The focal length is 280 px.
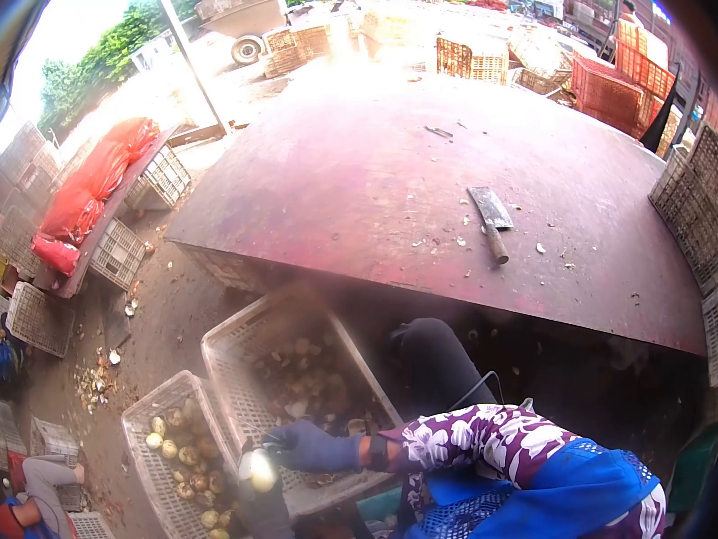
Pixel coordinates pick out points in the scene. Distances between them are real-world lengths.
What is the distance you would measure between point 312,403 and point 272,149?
84.3cm

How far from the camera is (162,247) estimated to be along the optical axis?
120.7 cm

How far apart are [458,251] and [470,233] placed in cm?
6.1

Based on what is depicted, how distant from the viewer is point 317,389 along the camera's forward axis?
779 millimetres

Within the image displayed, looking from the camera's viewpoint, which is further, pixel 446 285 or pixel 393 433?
pixel 446 285

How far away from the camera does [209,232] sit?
0.69 meters

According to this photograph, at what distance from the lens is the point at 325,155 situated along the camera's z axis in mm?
799

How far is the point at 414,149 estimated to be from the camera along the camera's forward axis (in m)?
0.78

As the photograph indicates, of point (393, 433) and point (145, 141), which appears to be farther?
point (145, 141)

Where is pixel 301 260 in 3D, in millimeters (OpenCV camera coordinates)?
(-130, -22, 613)

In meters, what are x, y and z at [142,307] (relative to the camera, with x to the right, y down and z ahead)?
(-1.059, 0.173, 1.040)

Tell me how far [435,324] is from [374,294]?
0.50 m

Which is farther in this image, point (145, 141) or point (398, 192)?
point (145, 141)

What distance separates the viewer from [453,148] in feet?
2.56

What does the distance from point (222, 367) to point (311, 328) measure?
0.32m

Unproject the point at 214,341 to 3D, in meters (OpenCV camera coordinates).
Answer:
(-0.389, 0.192, 0.655)

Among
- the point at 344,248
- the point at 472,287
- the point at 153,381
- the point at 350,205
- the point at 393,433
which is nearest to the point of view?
the point at 393,433

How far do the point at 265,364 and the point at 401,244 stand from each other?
1.977ft

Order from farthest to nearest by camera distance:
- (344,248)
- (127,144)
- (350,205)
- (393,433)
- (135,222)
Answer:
1. (135,222)
2. (127,144)
3. (350,205)
4. (344,248)
5. (393,433)

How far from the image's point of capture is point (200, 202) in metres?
0.77

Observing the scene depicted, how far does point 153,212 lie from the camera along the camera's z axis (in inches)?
52.48

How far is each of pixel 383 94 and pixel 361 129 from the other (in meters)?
0.32

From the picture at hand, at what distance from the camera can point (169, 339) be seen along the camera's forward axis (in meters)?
0.94
